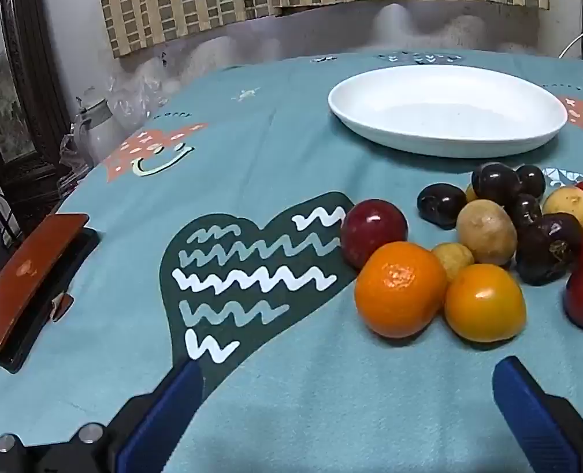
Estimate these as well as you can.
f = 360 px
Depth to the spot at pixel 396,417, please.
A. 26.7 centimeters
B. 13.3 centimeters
B
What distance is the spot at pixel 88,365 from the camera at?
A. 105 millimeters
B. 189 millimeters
B
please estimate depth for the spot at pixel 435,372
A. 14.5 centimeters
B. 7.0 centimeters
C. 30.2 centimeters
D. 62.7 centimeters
A
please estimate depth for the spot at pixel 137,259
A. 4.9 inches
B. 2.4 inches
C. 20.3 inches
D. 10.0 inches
D
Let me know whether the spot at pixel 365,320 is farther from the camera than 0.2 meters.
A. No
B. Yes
A
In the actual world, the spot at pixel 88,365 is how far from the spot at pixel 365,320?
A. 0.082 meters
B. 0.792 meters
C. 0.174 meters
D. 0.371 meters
C
